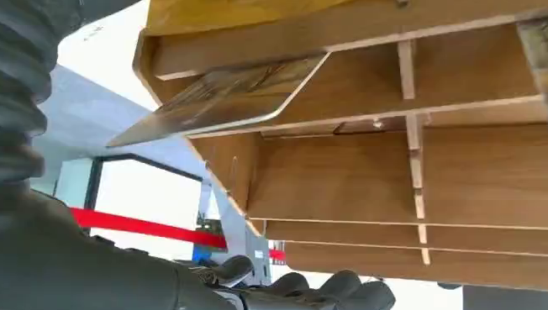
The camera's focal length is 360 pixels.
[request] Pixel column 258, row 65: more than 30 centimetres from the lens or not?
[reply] Nope.
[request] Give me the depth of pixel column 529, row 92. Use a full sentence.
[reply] Pixel column 529, row 92 sits 11.4 centimetres from the camera.
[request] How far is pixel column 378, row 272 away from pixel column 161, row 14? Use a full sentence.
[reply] The vector from pixel column 378, row 272 to pixel column 161, row 14 has a length of 19.2 centimetres.
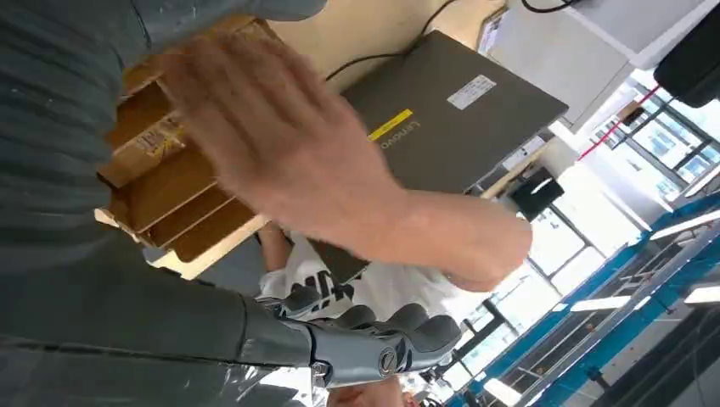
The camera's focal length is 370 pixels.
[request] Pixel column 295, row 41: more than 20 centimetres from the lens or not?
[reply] Yep.
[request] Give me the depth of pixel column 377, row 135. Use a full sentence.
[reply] Pixel column 377, row 135 sits 51.3 centimetres from the camera.
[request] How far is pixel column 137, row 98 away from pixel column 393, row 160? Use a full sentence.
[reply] The vector from pixel column 137, row 98 to pixel column 393, row 160 has a length of 29.2 centimetres.
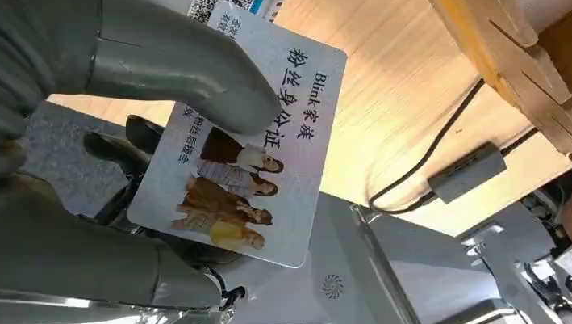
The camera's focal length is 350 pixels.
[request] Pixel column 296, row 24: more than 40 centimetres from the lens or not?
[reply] Nope.
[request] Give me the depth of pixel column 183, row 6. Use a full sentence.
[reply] Pixel column 183, row 6 sits 12.8 centimetres from the camera.
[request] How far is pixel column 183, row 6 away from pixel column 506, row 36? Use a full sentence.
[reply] The vector from pixel column 183, row 6 to pixel column 506, row 36 has a length of 11.6 centimetres.
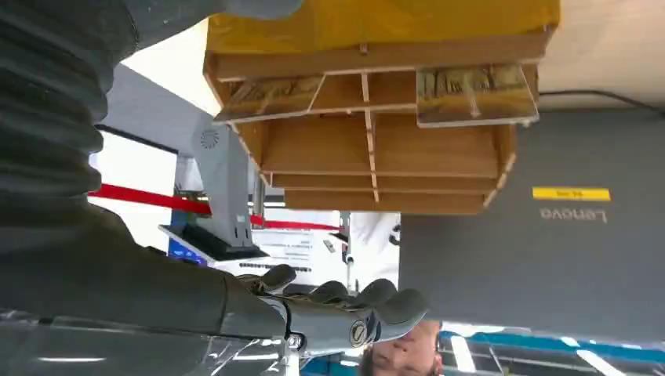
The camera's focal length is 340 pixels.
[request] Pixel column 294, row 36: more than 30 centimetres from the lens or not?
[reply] Nope.
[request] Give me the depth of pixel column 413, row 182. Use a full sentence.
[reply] Pixel column 413, row 182 sits 30.6 centimetres from the camera.
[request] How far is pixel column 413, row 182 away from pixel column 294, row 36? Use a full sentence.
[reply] The vector from pixel column 413, row 182 to pixel column 294, row 36 has a length of 16.3 centimetres.
